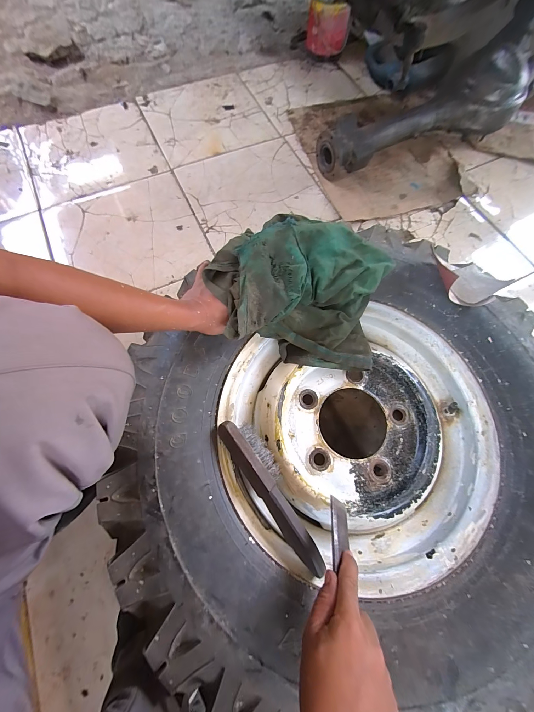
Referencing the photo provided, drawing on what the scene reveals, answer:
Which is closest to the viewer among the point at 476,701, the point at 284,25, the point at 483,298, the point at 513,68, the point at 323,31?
the point at 476,701

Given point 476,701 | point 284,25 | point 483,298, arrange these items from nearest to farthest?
point 476,701 → point 483,298 → point 284,25

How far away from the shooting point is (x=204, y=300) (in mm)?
393

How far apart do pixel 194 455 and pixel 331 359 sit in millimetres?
264

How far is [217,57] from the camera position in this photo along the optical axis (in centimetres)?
96.3

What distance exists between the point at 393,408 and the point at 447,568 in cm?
21.9

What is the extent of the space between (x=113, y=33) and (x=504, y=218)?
163.6cm

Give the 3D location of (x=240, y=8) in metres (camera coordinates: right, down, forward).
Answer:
(-0.118, -1.551, 1.083)

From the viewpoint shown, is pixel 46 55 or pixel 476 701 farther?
pixel 46 55

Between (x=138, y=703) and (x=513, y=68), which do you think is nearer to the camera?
(x=138, y=703)

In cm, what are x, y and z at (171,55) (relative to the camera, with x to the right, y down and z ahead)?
(-38.5, -121.7, 99.5)

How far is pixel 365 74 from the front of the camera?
0.960m

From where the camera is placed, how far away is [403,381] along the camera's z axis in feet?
1.477

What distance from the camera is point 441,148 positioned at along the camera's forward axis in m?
0.843

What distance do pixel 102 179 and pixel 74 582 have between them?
105.7 centimetres

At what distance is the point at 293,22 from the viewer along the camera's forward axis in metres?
1.030

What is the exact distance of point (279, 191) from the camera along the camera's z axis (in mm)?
774

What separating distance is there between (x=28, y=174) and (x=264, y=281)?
0.999 meters

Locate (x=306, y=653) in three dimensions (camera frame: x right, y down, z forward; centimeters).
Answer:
(3.7, 27.1, 24.8)

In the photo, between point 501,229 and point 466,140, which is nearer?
point 501,229

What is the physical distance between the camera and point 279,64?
96.3 centimetres

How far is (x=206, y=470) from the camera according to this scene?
380mm

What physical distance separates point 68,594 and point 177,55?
1718 millimetres
